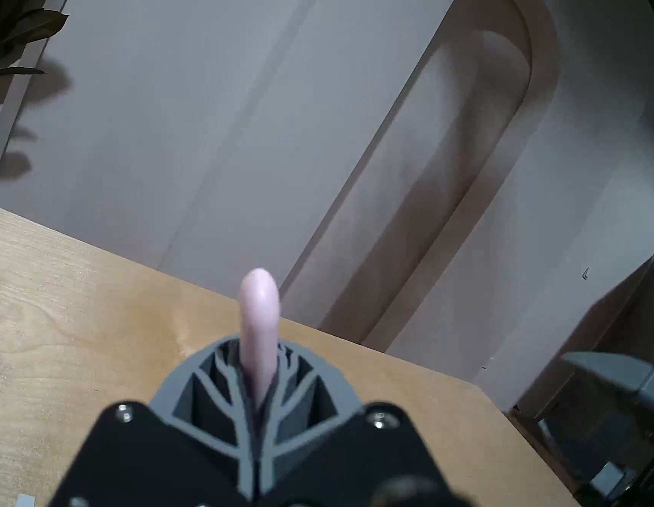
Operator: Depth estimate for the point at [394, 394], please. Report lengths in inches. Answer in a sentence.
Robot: The depth of the point at [394, 394] is 23.2in.
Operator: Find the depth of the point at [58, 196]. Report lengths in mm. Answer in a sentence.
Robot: The point at [58, 196] has a depth from the camera of 1448mm.
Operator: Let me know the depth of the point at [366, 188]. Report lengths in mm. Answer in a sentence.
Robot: From the lens, the point at [366, 188] is about 2074mm away.
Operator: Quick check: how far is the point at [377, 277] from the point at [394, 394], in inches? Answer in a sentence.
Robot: The distance from the point at [377, 277] to the point at [394, 394] is 70.8in.
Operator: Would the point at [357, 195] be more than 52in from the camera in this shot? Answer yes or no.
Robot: Yes.
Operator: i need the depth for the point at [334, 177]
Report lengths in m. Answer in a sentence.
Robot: In this image, the depth of the point at [334, 177] is roughly 1.762m.
